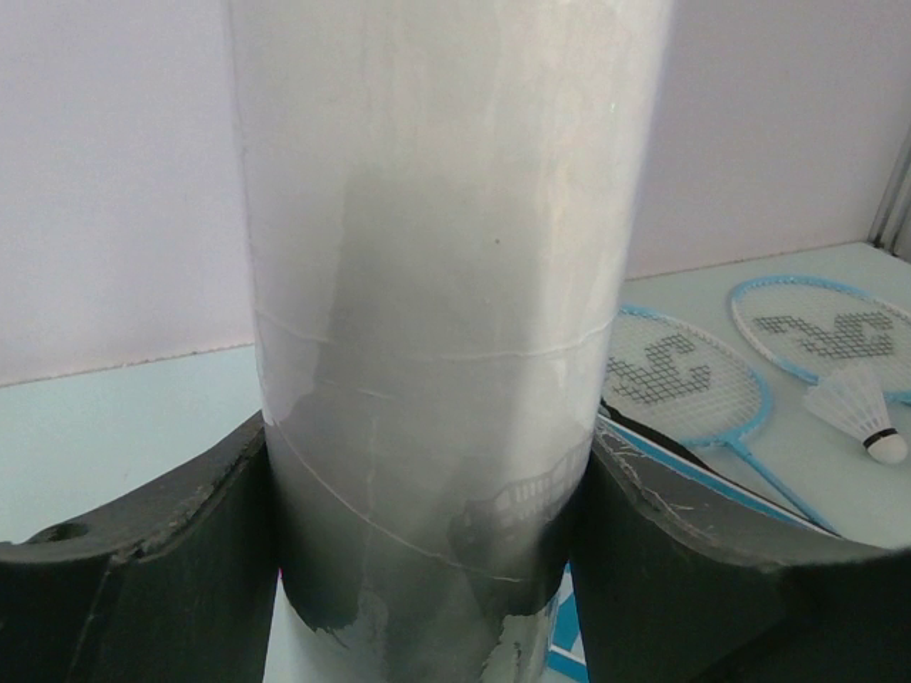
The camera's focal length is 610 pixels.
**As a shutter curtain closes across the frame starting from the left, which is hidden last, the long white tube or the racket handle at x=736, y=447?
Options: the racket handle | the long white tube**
the racket handle

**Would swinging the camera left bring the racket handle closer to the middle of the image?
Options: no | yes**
no

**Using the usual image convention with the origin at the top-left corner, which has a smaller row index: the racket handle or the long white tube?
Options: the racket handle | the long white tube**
the long white tube

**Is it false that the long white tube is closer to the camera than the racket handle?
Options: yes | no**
no

